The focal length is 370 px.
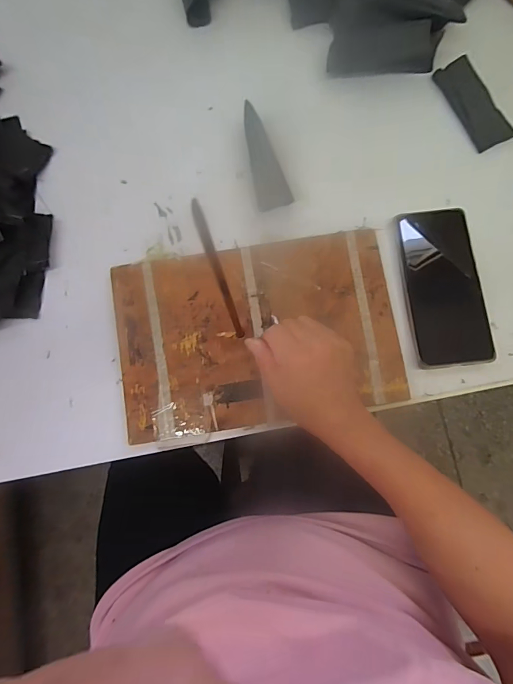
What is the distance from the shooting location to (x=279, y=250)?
38.5 cm

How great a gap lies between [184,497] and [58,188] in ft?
1.363

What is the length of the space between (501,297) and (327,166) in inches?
8.89

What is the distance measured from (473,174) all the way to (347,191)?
141 mm

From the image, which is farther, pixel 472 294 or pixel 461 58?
pixel 461 58

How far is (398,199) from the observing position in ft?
1.288

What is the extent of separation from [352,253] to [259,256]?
9.5cm

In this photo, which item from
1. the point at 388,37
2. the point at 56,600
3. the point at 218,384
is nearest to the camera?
the point at 218,384

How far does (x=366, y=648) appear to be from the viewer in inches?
8.86

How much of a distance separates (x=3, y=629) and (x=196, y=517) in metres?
0.904

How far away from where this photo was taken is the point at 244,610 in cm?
26.4

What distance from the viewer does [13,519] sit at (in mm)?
987

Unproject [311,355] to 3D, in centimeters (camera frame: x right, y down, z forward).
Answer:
(4.6, 1.1, 30.8)

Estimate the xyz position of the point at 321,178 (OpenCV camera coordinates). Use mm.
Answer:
(70, -175, 399)

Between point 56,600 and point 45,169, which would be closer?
point 45,169

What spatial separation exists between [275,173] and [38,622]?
133.9 centimetres

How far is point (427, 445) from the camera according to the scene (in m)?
1.126

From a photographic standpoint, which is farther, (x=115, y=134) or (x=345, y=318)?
(x=115, y=134)

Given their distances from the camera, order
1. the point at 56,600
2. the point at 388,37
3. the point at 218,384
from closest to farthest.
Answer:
the point at 218,384, the point at 388,37, the point at 56,600

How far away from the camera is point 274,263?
1.256 ft

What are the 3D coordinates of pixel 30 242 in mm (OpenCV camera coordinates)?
(-231, -102, 381)

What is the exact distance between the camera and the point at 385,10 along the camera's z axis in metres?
0.391

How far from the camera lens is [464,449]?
1103 millimetres
